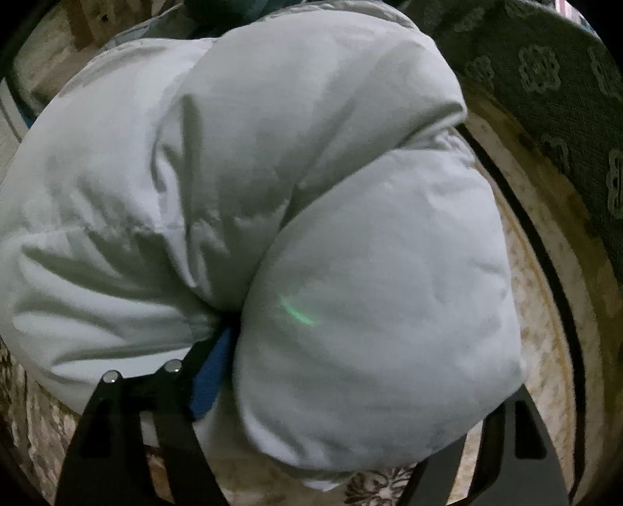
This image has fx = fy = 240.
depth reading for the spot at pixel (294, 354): 6.3cm
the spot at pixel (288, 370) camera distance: 6.3cm
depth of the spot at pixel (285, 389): 6.2cm
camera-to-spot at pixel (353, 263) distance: 6.0cm
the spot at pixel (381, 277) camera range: 5.8cm
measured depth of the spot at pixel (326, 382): 5.7cm
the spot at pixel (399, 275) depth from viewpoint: 5.7cm
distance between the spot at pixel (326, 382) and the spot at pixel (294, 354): 1.2cm
